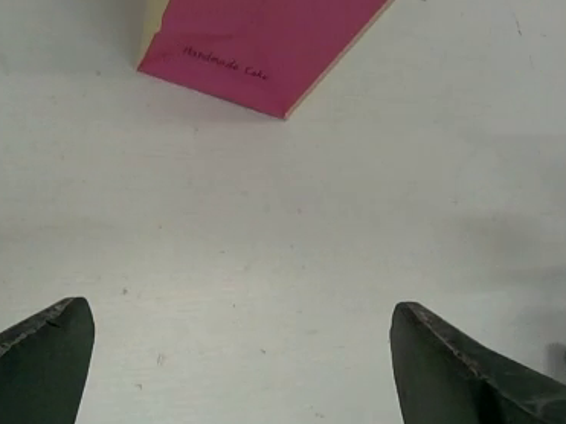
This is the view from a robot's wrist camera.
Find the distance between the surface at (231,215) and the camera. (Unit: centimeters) approximately 39.0 cm
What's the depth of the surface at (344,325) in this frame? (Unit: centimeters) approximately 40.6 cm
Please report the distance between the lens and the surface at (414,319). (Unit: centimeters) approximately 12.8 cm
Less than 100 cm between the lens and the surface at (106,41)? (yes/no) yes
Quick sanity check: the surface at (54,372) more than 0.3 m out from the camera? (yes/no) no
